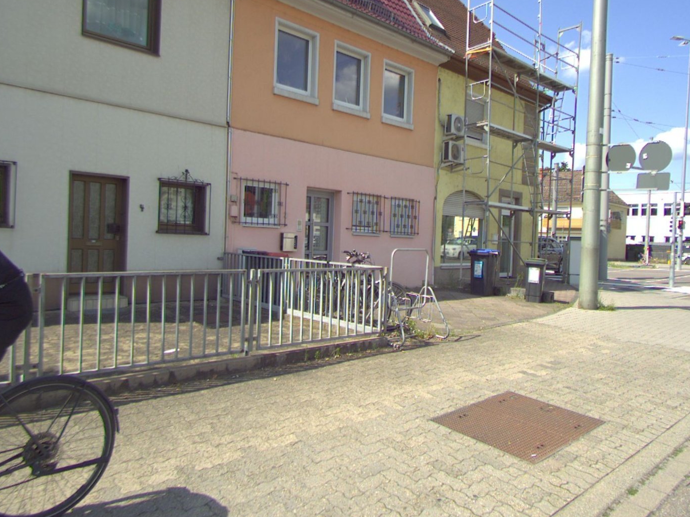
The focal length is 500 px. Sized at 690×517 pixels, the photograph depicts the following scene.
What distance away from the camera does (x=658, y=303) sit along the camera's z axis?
38.2 feet

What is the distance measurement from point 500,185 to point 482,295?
5520 millimetres

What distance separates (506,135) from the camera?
14.6m

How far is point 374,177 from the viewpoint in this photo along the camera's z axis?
1213 cm

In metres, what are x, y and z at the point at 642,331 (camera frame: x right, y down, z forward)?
(4.72, 1.11, 8.09)

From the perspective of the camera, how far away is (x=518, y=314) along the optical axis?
9.13m

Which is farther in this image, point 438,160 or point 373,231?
point 438,160

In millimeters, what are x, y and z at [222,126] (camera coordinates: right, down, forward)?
(-2337, -2422, 9312)

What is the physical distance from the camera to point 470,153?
14805 millimetres

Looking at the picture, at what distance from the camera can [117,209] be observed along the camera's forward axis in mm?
8379

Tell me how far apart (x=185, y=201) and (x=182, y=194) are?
0.14 m

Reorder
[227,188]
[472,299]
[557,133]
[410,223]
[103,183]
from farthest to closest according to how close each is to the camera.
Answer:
1. [557,133]
2. [410,223]
3. [472,299]
4. [227,188]
5. [103,183]

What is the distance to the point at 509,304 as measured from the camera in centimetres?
1017

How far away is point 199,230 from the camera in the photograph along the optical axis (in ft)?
30.3

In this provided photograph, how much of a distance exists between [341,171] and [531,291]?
16.2ft

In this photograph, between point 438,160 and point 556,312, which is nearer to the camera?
point 556,312

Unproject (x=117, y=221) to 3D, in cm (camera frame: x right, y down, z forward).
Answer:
(-388, -60, 839)

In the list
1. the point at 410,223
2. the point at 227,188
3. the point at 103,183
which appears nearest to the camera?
the point at 103,183

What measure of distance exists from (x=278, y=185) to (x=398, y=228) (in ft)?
12.8

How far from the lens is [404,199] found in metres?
13.1

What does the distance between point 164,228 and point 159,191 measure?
0.69 meters

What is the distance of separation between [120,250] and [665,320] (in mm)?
9723

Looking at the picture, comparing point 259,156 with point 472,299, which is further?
point 472,299
